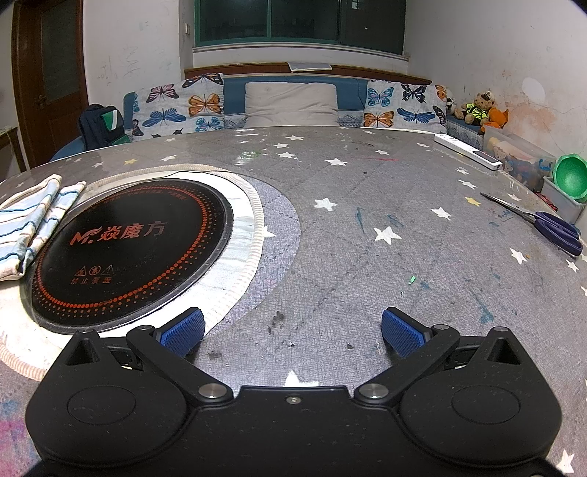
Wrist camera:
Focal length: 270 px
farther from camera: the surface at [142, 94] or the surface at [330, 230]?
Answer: surface at [142, 94]
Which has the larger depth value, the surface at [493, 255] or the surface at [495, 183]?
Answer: surface at [495, 183]
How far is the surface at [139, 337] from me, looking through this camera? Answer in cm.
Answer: 7.7
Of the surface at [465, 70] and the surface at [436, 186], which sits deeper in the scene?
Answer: surface at [465, 70]
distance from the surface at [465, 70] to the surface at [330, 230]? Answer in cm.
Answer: 220.4
